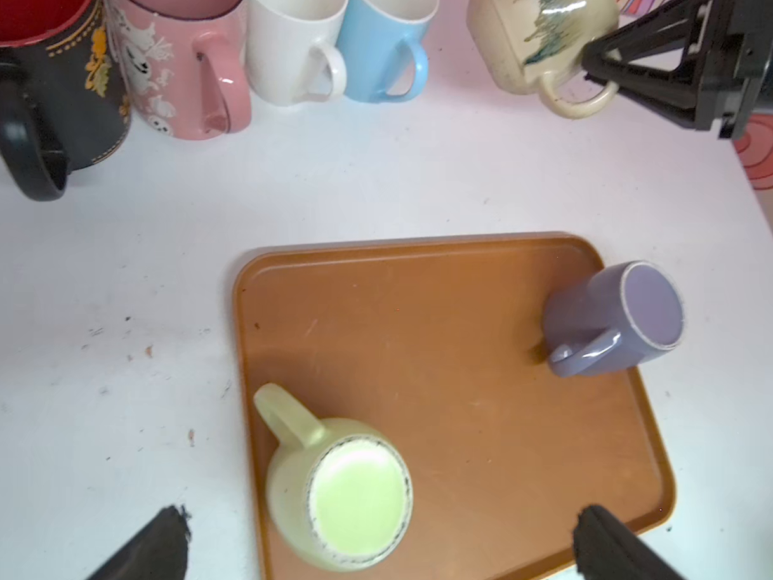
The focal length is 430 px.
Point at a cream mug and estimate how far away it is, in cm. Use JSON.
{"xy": [541, 4], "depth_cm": 27.8}
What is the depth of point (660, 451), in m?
0.409
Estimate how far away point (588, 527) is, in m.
0.091
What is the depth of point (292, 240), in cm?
36.0
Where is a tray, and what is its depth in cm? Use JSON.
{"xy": [393, 332], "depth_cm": 36.2}
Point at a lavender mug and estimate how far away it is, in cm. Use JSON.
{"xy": [614, 321], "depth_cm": 34.8}
